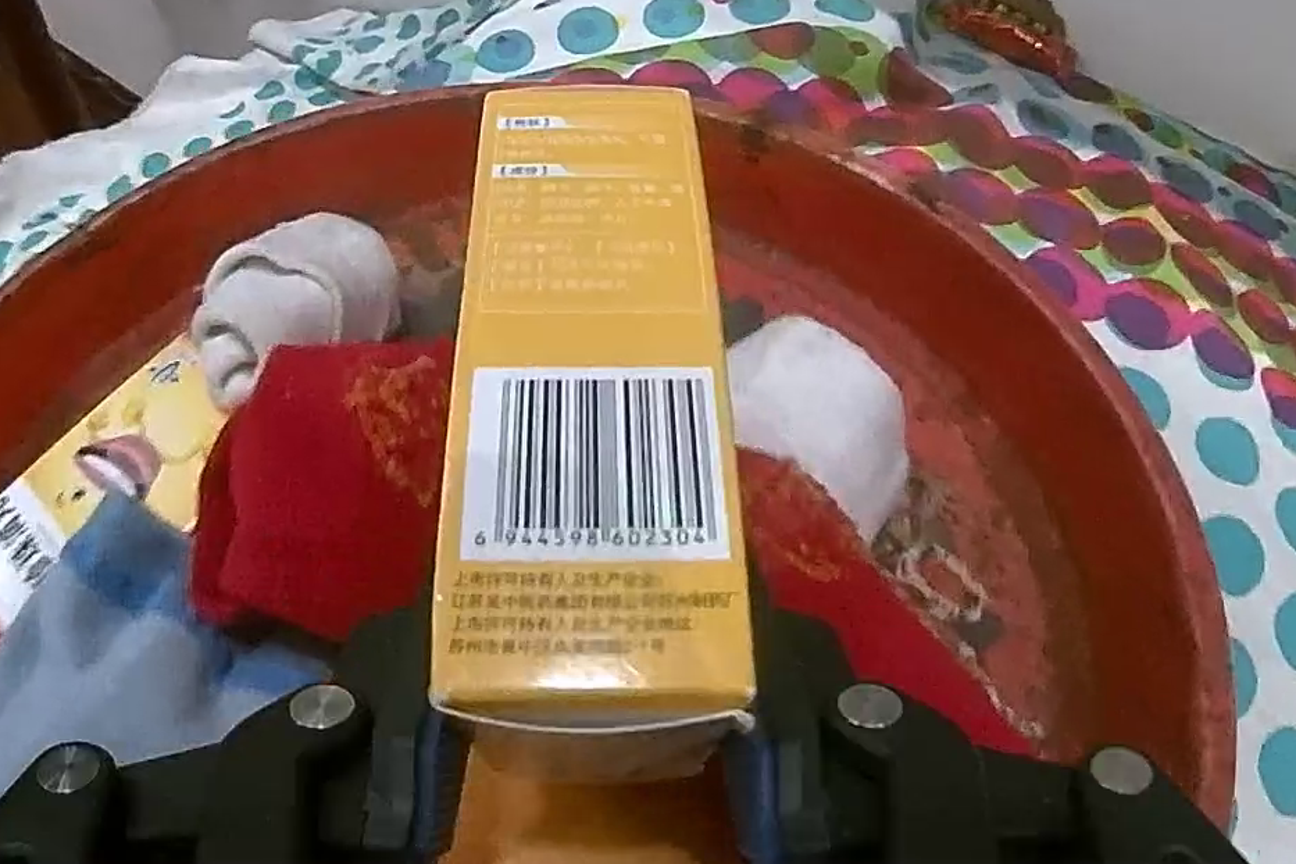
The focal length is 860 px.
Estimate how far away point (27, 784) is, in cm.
5.9
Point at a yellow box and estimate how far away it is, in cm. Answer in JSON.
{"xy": [593, 411], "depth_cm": 8.6}
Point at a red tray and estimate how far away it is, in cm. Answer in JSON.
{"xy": [1080, 425], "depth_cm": 17.7}
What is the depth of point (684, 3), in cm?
33.0
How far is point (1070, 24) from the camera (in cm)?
33.0
